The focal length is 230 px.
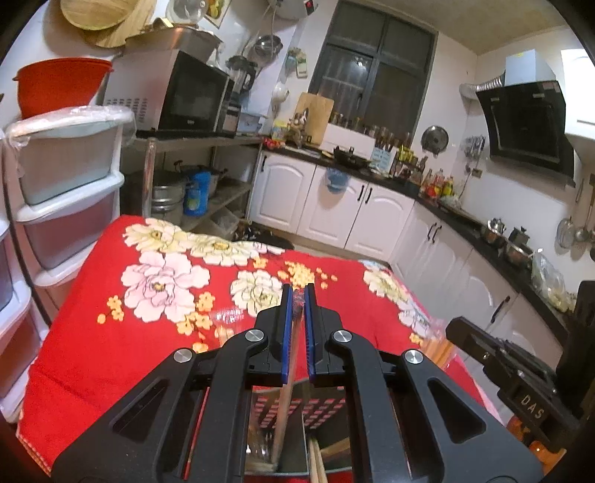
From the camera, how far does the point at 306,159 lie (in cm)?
159.3

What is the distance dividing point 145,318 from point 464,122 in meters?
2.745

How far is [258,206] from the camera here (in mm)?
1780

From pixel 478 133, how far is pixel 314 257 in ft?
7.102

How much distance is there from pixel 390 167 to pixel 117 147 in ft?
6.976

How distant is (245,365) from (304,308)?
0.140 ft

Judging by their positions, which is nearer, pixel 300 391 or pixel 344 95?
pixel 300 391

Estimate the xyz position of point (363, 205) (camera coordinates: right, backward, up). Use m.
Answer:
(0.504, -1.675, 0.238)

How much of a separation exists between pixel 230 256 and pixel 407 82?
2.435m

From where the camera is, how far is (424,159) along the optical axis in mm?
1899

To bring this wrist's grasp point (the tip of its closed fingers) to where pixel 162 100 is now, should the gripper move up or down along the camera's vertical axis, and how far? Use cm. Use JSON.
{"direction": "up", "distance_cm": 41.6}

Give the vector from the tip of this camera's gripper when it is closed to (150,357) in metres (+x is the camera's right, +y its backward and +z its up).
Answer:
(-0.196, -0.099, -0.128)

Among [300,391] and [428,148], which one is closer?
[300,391]

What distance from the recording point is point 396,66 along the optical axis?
1715 mm

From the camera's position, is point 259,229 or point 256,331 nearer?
point 256,331

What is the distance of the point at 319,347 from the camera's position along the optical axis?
73 mm

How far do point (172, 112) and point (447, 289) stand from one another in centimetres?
140.7

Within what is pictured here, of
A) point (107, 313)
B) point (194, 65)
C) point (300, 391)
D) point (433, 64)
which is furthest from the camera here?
point (433, 64)

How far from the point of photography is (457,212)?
1.137 m

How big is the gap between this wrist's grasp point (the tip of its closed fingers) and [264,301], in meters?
0.281

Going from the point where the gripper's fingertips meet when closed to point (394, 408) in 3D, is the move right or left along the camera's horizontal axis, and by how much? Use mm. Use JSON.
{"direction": "right", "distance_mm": 34}

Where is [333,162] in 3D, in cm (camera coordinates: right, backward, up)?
(27.0, -160.3, 54.5)

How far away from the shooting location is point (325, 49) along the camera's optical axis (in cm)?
174.6

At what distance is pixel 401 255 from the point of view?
164.3cm

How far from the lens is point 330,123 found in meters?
1.972

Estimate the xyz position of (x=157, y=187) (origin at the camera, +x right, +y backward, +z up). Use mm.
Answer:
(-444, -623, 159)

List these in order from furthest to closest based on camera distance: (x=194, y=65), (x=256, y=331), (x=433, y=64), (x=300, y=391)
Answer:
(x=433, y=64)
(x=194, y=65)
(x=300, y=391)
(x=256, y=331)
